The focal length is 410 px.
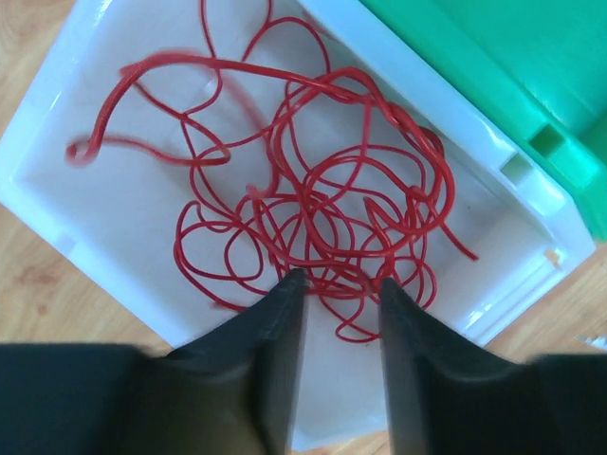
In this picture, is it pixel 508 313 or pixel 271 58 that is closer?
pixel 508 313

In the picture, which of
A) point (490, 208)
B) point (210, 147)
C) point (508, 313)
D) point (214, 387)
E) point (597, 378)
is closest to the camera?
point (597, 378)

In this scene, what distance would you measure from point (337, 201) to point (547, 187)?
0.336 feet

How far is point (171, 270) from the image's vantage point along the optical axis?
0.506ft

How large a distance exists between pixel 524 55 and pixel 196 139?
15.0 cm

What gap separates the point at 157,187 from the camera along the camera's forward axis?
0.18m

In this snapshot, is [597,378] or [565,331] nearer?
[597,378]

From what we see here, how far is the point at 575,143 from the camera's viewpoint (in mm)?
99

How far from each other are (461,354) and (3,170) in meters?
0.15

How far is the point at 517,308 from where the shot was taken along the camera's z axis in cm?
15.3

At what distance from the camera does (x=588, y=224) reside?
0.405 ft

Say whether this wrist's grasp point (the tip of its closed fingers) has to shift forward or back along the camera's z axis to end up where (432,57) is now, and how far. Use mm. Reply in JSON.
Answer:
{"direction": "back", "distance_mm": 46}

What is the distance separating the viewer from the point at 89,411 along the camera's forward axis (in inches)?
1.32

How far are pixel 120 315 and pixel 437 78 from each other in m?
0.22

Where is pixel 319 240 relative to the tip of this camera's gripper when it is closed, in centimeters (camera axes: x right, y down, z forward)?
(-0.7, -1.4, 4.5)

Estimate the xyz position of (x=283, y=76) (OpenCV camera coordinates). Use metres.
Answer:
(-0.008, -0.064, 0.175)

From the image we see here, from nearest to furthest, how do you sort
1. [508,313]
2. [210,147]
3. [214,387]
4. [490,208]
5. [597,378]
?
1. [597,378]
2. [214,387]
3. [508,313]
4. [490,208]
5. [210,147]

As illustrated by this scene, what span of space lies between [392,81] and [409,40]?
0.036 feet

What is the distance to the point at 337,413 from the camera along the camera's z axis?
0.15 m

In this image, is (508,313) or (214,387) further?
(508,313)

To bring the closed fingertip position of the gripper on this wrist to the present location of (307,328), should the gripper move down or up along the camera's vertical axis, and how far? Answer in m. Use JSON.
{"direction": "down", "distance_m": 0.024}

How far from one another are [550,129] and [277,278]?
13.1 cm

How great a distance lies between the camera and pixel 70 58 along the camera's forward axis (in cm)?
12.8

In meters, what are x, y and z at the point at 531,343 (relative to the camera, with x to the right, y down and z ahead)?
(0.113, 0.058, 0.191)

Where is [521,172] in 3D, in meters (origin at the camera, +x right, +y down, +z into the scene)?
(0.058, -0.014, 0.103)

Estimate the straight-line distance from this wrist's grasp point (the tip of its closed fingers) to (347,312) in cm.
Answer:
5.8

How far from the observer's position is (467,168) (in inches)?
6.75
